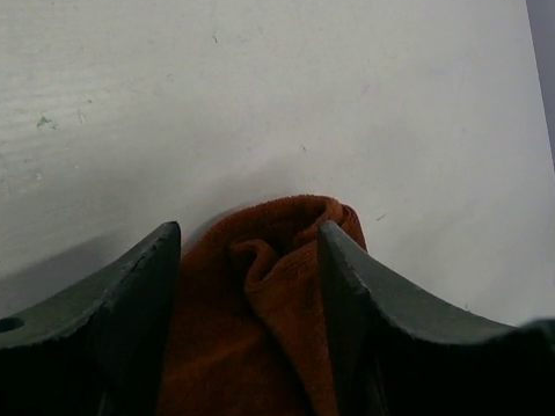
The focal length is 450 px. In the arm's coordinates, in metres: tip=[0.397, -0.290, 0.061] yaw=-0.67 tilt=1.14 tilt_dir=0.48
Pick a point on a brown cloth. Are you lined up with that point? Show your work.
Brown cloth: at (248, 355)
Where the gripper would land if lowered vertically: (170, 225)
Offset right in the picture ≈ 0.029 m
Offset up in the picture ≈ -0.053 m
Picture right, in the arm's axes = (cos(yaw), sin(yaw)) = (cos(-0.67), sin(-0.67)) = (0.784, -0.621)
Picture up, in the arm's axes = (-sin(yaw), cos(yaw)) = (0.621, 0.784)
Move = offset right × picture right + offset up × picture up = 0.029 × (0.784, -0.621) + (-0.053) × (0.621, 0.784) = (-0.010, -0.060) m
New position = tip + move = (0.397, -0.290) + (-0.010, -0.060) = (0.387, -0.350) m
Length of the move = √((-0.010)² + (-0.060)²) = 0.061 m
Lined up (within 0.02 m)? 0.061 ≥ 0.02, so no
